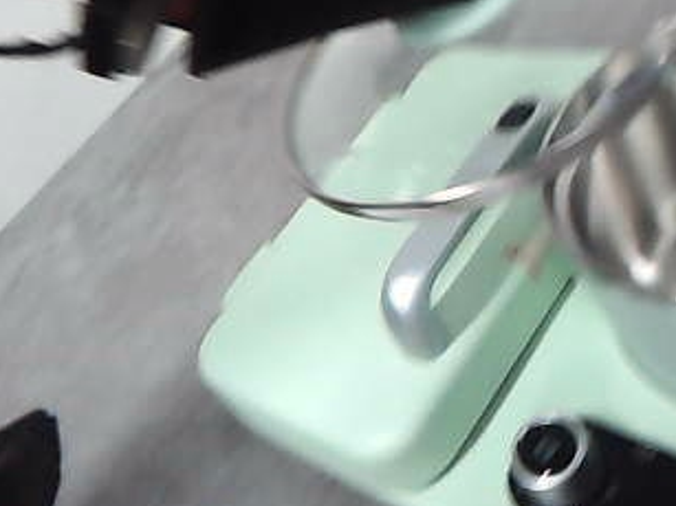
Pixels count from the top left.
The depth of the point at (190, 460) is 0.607 metres.
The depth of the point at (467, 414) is 0.432 metres.
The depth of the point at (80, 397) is 0.703 metres.
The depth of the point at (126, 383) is 0.686 metres.
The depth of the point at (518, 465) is 0.397 metres.
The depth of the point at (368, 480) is 0.444 metres.
